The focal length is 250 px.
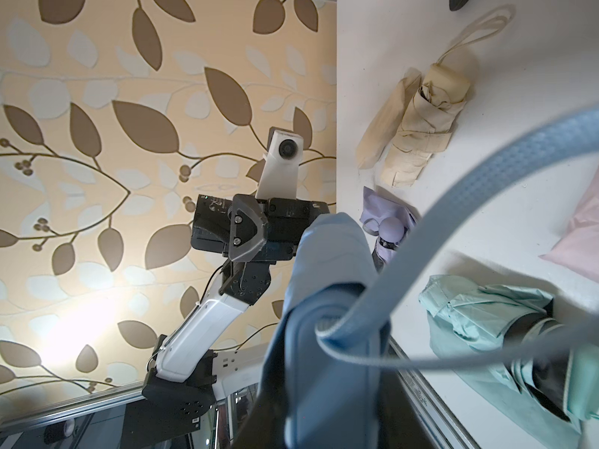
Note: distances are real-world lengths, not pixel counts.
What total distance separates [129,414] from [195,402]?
8.8cm

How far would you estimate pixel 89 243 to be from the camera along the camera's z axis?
0.71m

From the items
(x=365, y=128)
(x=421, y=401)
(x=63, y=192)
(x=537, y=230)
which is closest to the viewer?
(x=537, y=230)

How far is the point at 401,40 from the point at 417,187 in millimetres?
218

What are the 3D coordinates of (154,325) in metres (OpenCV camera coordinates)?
(-0.430, 0.282, 0.808)

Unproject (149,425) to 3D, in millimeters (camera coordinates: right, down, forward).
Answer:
(-224, 283, 410)

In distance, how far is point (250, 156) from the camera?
2.388ft

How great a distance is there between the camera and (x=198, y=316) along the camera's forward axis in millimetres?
398

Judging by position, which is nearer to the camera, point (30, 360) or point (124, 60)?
point (124, 60)

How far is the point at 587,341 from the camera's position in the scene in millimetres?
172

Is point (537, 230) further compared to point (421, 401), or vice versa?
point (421, 401)

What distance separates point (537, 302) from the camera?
219 millimetres

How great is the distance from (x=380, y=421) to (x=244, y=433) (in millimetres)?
36

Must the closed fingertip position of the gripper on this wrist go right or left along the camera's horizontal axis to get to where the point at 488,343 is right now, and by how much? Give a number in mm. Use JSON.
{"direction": "right", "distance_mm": 171}

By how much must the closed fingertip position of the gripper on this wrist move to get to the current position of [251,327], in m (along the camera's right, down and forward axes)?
(-0.169, 0.279, 0.790)

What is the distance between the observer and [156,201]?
0.71 m

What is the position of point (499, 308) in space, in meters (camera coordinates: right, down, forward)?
(0.197, 0.077, 0.229)

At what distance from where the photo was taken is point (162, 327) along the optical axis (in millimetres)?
815

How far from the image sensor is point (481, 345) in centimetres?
23.0

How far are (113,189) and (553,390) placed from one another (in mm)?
857

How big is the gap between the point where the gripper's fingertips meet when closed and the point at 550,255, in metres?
0.20

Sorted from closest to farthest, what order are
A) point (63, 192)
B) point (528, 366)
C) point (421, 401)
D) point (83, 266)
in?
point (528, 366), point (421, 401), point (63, 192), point (83, 266)

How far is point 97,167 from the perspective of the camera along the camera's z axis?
0.66 metres

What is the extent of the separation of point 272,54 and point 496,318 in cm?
71.8

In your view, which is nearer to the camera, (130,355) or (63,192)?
(63,192)

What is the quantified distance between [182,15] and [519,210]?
761 millimetres

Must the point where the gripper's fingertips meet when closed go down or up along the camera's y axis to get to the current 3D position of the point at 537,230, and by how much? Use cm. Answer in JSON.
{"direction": "up", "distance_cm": 4.3}
